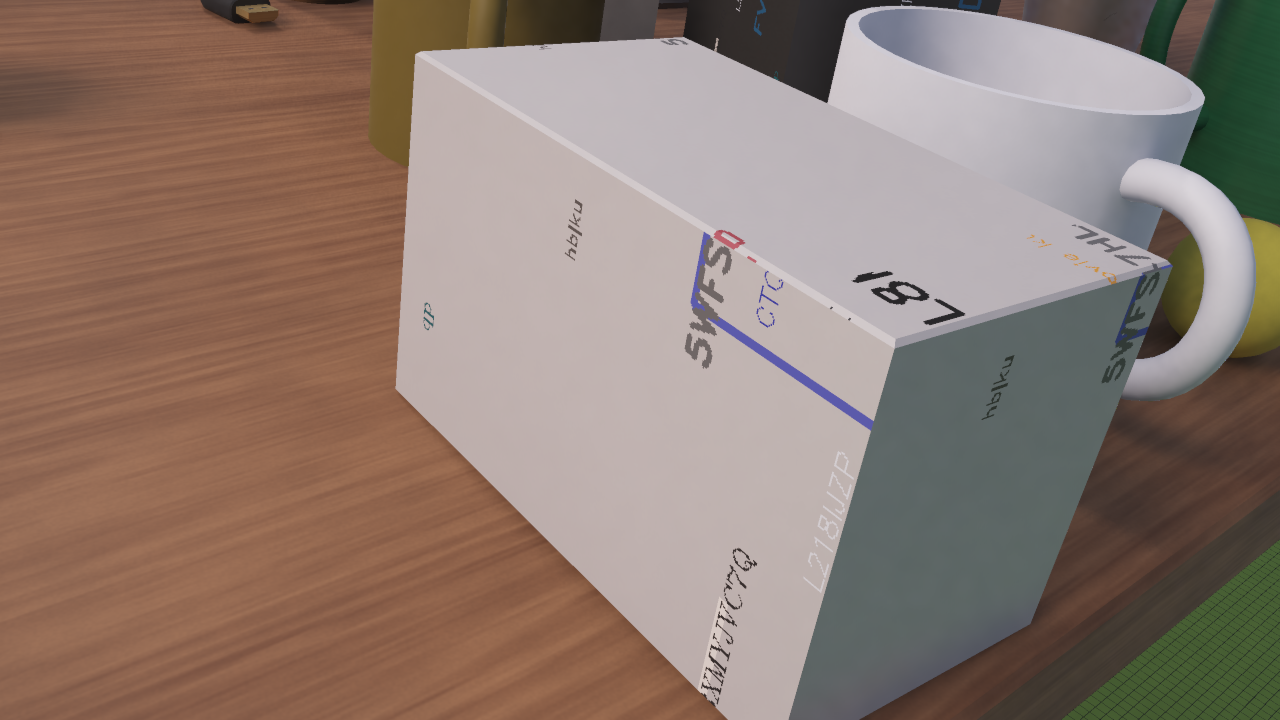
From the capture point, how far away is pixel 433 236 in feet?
0.794

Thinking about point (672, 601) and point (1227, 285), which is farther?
point (1227, 285)

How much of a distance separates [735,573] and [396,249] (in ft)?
0.585

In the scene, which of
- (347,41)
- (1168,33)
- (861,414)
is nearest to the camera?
(861,414)

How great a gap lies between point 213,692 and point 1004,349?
5.11 inches

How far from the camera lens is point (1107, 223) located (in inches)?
10.95

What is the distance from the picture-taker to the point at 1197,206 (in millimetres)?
258

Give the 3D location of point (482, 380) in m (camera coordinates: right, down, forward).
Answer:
(-0.031, 0.004, 0.238)

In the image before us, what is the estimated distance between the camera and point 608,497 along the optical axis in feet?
0.694

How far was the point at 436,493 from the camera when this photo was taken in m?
0.240

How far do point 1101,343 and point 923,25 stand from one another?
0.550ft

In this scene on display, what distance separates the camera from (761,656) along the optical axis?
0.614 feet

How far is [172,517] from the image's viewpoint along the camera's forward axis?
0.222 m

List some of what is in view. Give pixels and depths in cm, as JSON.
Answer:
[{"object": "box", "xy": [757, 361], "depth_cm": 17.4}]

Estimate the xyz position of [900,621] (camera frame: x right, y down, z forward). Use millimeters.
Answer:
(42, 42, 194)

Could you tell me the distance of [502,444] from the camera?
23.7 cm

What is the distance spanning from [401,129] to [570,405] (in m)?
0.196

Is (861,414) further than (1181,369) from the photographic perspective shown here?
No
